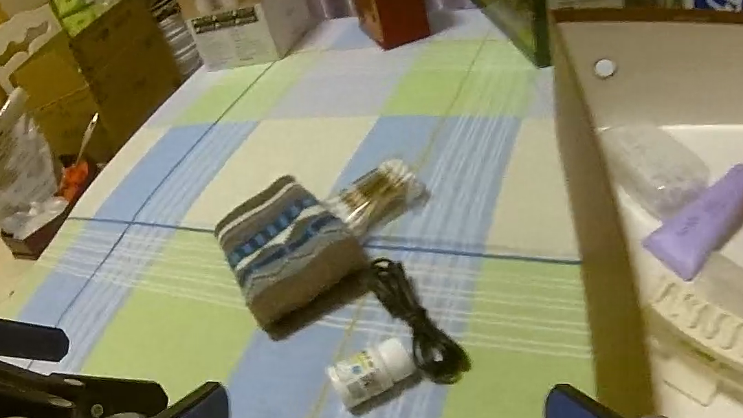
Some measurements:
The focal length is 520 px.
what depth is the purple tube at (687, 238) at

30.9 centimetres

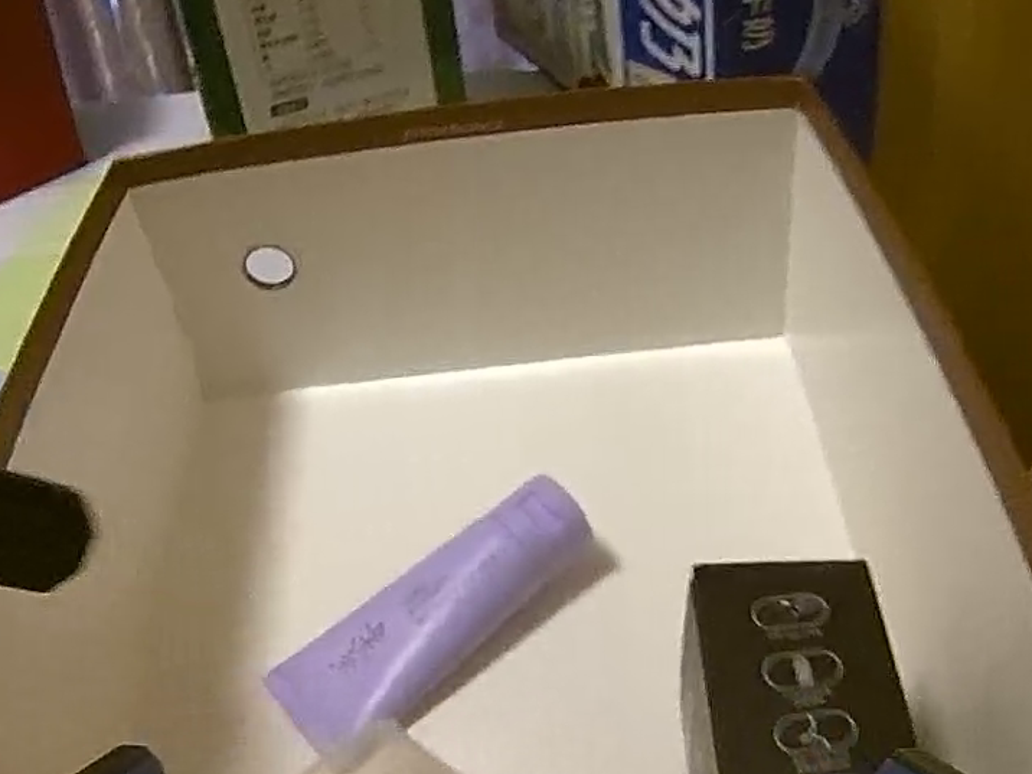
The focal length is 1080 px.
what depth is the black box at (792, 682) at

22.8 centimetres

